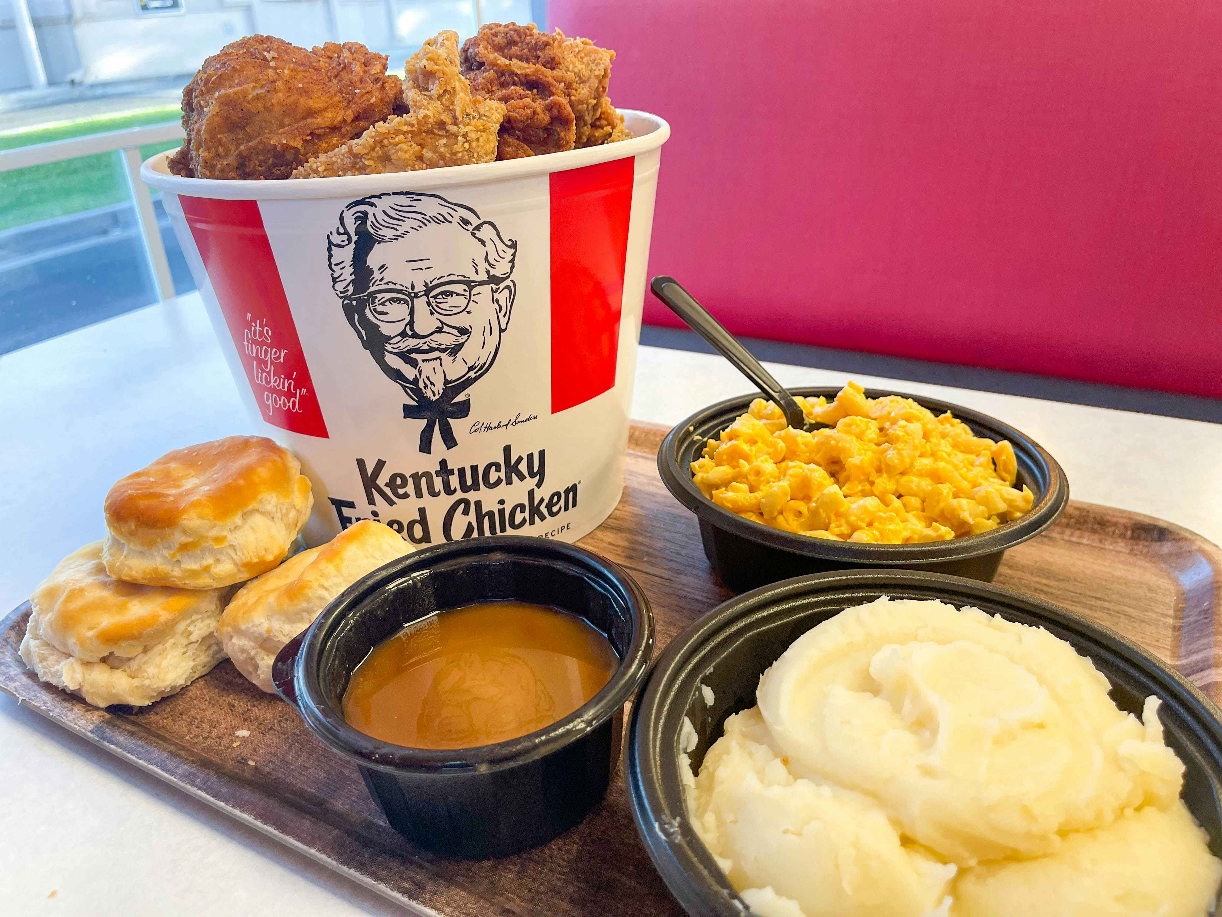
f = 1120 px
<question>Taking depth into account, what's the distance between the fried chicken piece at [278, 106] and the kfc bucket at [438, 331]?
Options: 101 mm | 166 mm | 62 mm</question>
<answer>101 mm</answer>
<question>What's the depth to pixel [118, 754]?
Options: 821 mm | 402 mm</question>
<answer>402 mm</answer>
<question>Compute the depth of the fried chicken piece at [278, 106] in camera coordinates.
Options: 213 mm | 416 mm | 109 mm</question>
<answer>416 mm</answer>
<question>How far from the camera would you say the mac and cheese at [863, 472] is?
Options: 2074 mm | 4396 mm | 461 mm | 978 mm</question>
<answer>461 mm</answer>
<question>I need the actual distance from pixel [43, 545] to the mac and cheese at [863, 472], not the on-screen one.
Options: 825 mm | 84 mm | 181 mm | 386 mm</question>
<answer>386 mm</answer>
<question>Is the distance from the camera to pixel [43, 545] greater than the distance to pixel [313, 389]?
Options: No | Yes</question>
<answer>Yes</answer>
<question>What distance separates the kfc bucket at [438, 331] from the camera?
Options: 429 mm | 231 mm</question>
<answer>429 mm</answer>
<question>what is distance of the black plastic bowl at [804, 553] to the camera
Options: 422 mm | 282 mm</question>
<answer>422 mm</answer>
